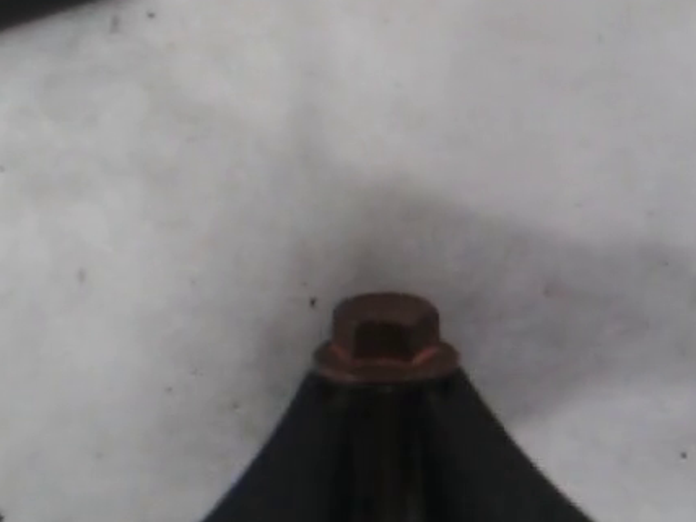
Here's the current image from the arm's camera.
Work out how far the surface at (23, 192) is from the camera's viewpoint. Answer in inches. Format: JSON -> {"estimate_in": 4.6}
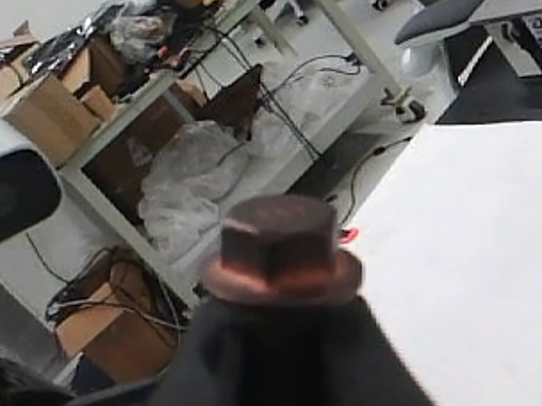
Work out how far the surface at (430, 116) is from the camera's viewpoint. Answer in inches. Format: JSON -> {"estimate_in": 113.7}
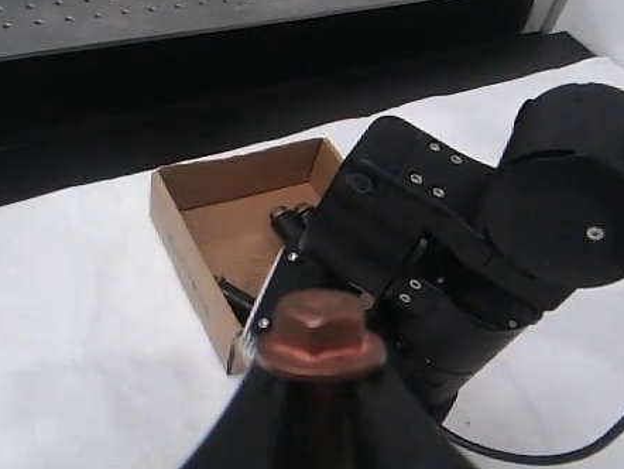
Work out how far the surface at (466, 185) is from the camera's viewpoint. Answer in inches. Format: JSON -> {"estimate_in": 11.1}
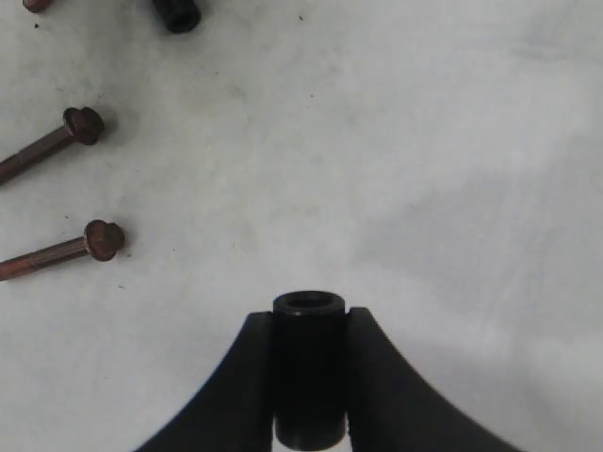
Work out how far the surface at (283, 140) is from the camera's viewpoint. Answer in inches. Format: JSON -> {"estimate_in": 8.4}
